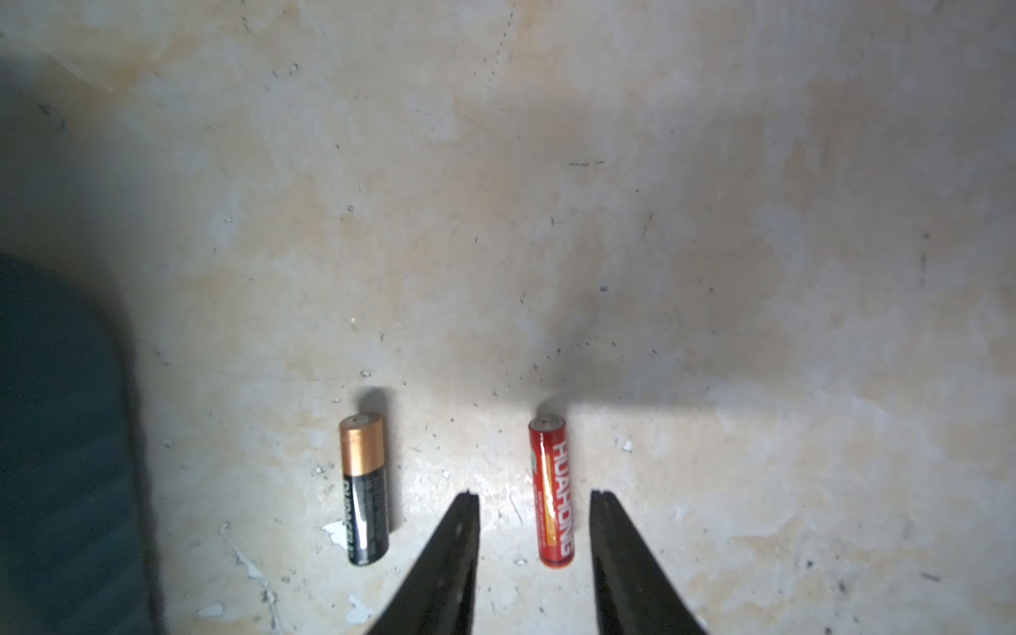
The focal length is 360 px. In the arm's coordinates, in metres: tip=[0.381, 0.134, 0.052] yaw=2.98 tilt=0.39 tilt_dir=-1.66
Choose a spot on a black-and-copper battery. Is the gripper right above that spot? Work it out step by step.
Black-and-copper battery: at (361, 428)
Going straight down, the gripper lands at: (533, 466)
Error right in the picture ≈ -0.059 m
Error up in the picture ≈ 0.012 m
Picture right, in the arm's axes = (cos(yaw), sin(yaw)) = (cos(2.98), sin(2.98)) = (-0.987, 0.161)
Picture up, in the arm's axes = (-sin(yaw), cos(yaw)) = (-0.161, -0.987)
Move = error right * picture right + error up * picture up = -0.059 * (-0.987, 0.161) + 0.012 * (-0.161, -0.987) = (0.056, -0.021) m
Target = tip + move = (0.381, 0.134) + (0.056, -0.021) = (0.437, 0.113) m
Length of the move = sqrt(0.056^2 + (-0.021)^2) = 0.060 m
Lined up (within 0.02 m)? 0.060 >= 0.02, so no
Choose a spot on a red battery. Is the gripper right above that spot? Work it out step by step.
Red battery: at (548, 437)
Going straight down, the gripper lands at: (533, 466)
Error right in the picture ≈ 0.004 m
Error up in the picture ≈ 0.010 m
Picture right, in the arm's axes = (cos(yaw), sin(yaw)) = (cos(2.98), sin(2.98)) = (-0.987, 0.161)
Picture up, in the arm's axes = (-sin(yaw), cos(yaw)) = (-0.161, -0.987)
Move = error right * picture right + error up * picture up = 0.004 * (-0.987, 0.161) + 0.010 * (-0.161, -0.987) = (-0.006, -0.009) m
Target = tip + move = (0.381, 0.134) + (-0.006, -0.009) = (0.375, 0.125) m
Length of the move = sqrt((-0.006)^2 + (-0.009)^2) = 0.011 m
Lined up (within 0.02 m)? 0.011 < 0.02, so yes
